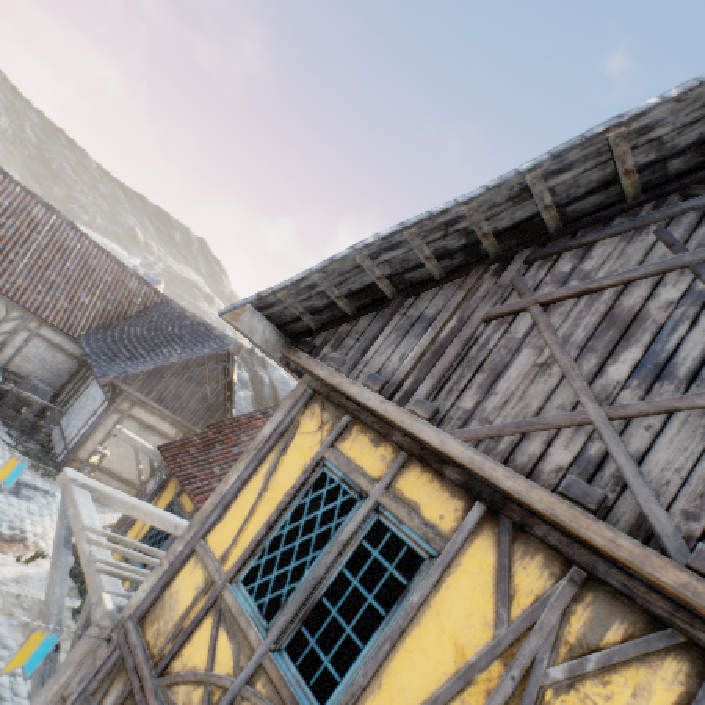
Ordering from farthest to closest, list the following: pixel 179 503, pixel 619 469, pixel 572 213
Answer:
1. pixel 179 503
2. pixel 572 213
3. pixel 619 469

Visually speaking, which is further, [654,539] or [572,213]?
[572,213]

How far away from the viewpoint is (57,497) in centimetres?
1308

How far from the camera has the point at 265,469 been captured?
4790mm

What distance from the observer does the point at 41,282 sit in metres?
16.9

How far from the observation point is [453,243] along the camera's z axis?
4.15m

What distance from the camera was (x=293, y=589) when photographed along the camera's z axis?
12.5ft

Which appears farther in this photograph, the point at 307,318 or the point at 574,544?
the point at 307,318

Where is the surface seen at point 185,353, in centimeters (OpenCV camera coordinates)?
(-502, 5, 1521)

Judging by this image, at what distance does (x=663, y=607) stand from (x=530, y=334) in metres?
1.83

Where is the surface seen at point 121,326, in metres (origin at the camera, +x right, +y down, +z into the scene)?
(-8.30, -0.89, 18.22)

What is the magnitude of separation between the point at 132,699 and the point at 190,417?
40.9 feet

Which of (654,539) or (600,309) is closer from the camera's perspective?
(654,539)

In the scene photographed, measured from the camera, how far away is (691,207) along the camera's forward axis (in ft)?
11.0

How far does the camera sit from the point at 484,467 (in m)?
3.12

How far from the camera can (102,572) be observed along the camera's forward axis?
541 cm

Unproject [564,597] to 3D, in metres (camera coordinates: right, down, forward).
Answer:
(1.17, 1.35, 2.68)

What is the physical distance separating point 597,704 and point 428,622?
101 cm

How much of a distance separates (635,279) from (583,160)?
907 millimetres

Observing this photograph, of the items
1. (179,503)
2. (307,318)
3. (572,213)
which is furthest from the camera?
(179,503)

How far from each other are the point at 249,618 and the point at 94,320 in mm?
16834

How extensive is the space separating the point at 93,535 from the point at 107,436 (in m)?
9.53

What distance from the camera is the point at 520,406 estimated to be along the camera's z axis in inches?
129
